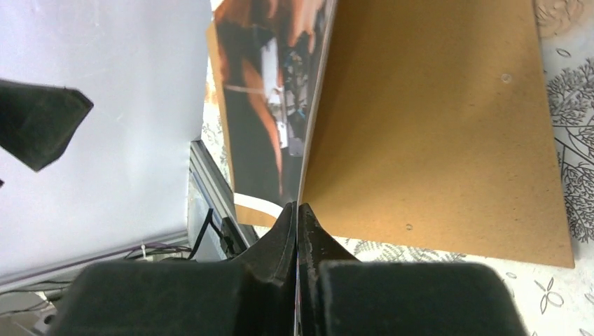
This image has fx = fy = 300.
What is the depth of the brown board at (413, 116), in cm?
21.2
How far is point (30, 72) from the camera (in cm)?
42.4
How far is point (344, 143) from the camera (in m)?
0.253
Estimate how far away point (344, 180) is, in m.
0.261
